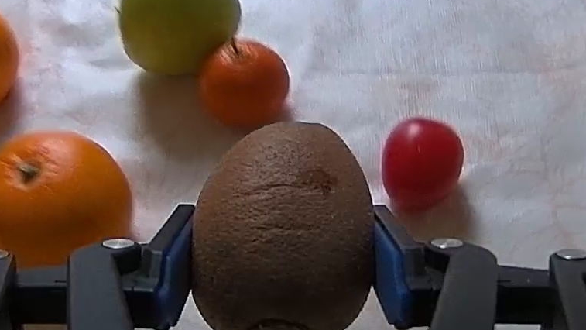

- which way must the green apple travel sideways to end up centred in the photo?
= right
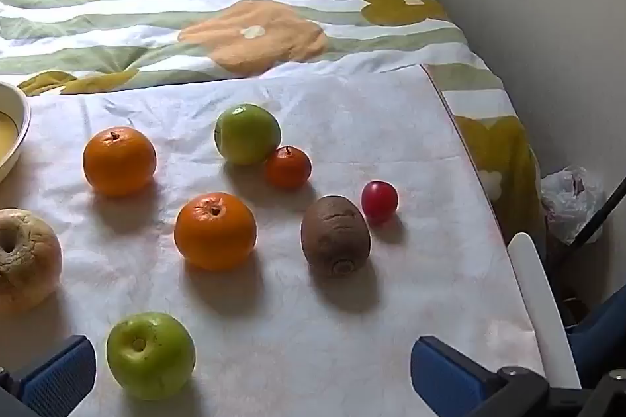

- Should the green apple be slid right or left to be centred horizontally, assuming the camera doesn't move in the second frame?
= right
